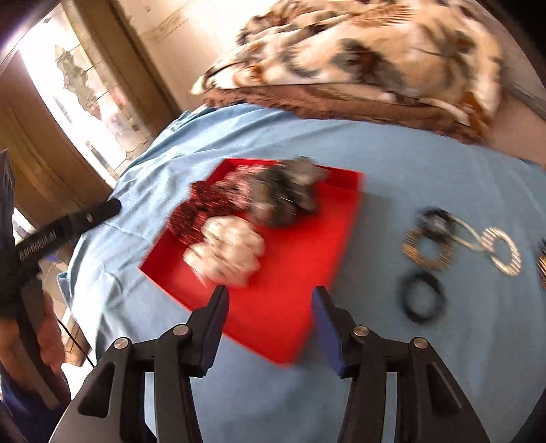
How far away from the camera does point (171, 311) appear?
0.236m

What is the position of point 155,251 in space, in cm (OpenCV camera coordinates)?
(-16.3, 2.4, 26.9)

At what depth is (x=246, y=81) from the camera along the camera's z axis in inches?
16.30

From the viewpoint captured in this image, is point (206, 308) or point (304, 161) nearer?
point (206, 308)

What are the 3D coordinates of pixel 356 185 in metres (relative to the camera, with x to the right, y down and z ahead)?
(0.113, -0.066, 0.251)

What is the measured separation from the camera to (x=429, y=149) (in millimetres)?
267

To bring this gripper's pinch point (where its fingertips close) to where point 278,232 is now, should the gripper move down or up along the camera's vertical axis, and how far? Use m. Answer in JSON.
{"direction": "up", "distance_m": 0.041}

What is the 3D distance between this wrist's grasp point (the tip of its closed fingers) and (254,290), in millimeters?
99

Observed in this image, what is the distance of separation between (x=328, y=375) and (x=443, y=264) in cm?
17.0

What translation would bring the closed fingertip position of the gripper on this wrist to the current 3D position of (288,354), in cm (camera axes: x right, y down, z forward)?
(1.7, 7.6, 4.6)

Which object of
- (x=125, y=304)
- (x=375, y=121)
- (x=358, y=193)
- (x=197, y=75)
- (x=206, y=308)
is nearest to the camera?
(x=206, y=308)

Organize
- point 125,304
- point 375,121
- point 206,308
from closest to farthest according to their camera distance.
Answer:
1. point 206,308
2. point 125,304
3. point 375,121

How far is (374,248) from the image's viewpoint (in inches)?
8.43

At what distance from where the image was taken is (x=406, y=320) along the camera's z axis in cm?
15.9

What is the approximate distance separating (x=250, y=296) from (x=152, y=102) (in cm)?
116.2

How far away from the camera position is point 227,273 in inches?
8.73

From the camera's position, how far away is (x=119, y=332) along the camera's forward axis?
224mm

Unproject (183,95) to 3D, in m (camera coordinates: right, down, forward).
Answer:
(-0.500, -0.813, 0.940)

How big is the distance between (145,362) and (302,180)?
21.9 centimetres

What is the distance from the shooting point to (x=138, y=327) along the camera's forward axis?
229 mm

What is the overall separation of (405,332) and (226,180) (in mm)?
302

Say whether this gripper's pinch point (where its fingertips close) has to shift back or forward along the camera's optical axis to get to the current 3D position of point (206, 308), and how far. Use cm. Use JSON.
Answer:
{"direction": "back", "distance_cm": 3.7}

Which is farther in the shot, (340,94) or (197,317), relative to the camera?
(340,94)

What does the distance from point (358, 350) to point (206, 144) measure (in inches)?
20.23

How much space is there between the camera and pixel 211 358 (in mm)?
73

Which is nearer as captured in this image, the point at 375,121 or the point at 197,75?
the point at 375,121

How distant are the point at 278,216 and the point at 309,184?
2.01 inches
